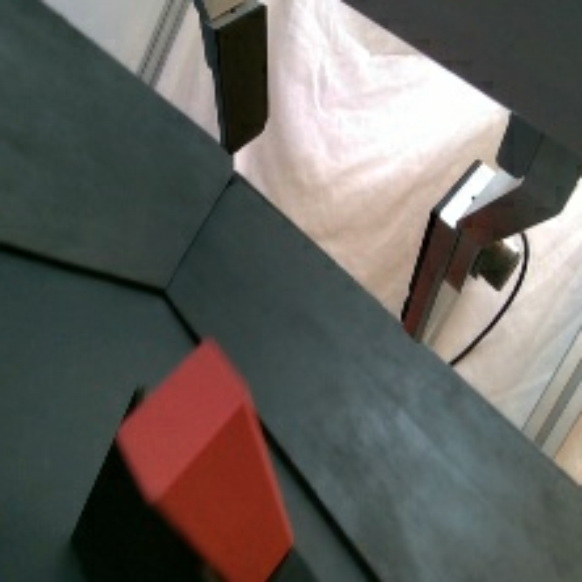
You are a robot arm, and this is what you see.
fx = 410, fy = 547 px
Q1. Looking at this photo, what's the depth of the point at [82, 6]?
[a] 88.8 centimetres [b] 51.0 centimetres
A1. a

Q2. Report the depth value at the point at [376, 64].
[a] 68.2 centimetres [b] 38.1 centimetres
A2. a

Q3. If I'm looking through this camera, how far away is the point at [192, 580]?
[a] 37.5 centimetres [b] 80.6 centimetres [c] 17.4 centimetres
A3. c

Q4. What's the depth of the point at [344, 541] in this frame?
[a] 37.2 centimetres [b] 118.7 centimetres [c] 66.4 centimetres [d] 211.9 centimetres
A4. a

Q5. camera to the point at [69, 166] distance pls
[a] 43.7 centimetres [b] 28.3 centimetres [c] 18.4 centimetres
A5. a

Q6. Could you estimate how far the point at [305, 507] is from the camera?
[a] 20.5 centimetres [b] 5.9 centimetres [c] 38.2 centimetres [d] 11.0 centimetres
A6. c

Q7. What's the depth of the point at [496, 349] in this frame?
[a] 202.5 centimetres [b] 104.7 centimetres [c] 54.2 centimetres [d] 391.6 centimetres
A7. c

